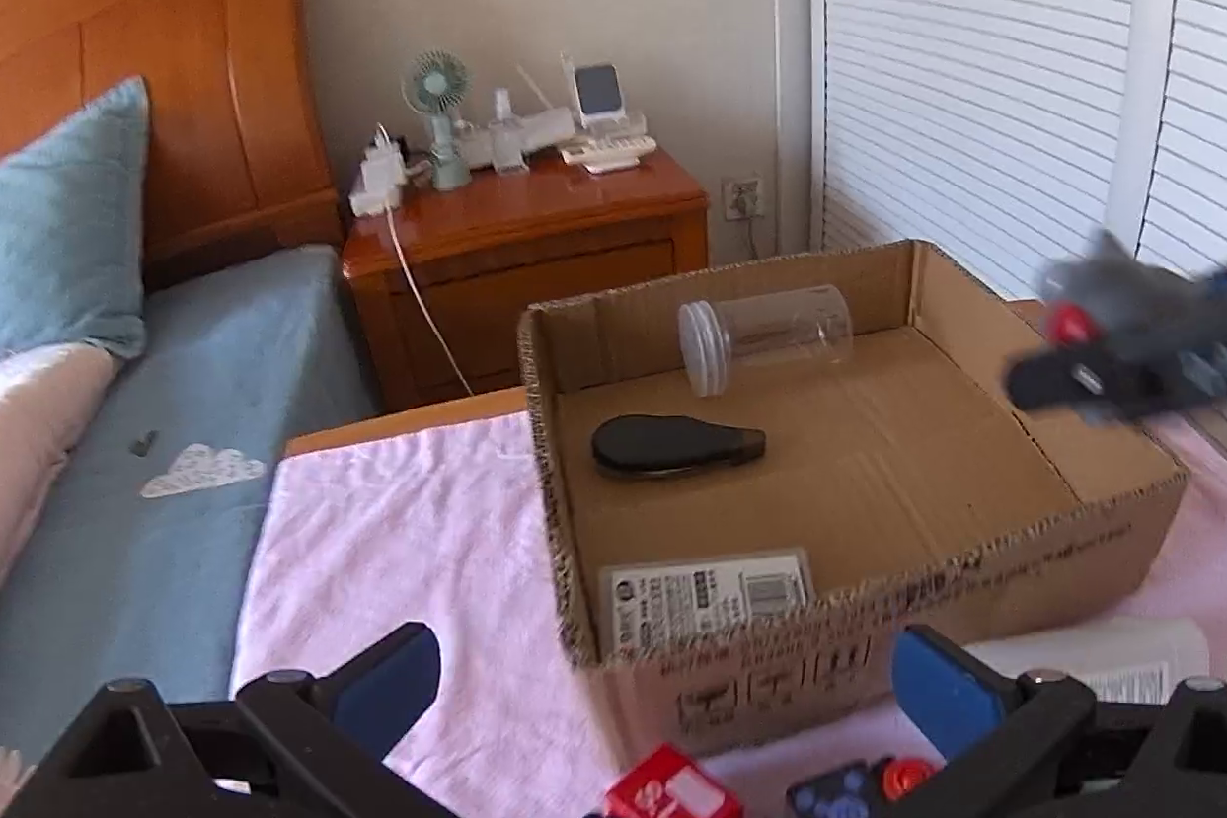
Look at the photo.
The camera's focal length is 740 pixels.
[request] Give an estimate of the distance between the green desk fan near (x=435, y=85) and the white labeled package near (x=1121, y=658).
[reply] Roughly 1052 mm
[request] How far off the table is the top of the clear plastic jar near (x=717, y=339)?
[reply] Roughly 60 mm
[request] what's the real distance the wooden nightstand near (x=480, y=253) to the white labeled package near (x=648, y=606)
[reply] Roughly 692 mm
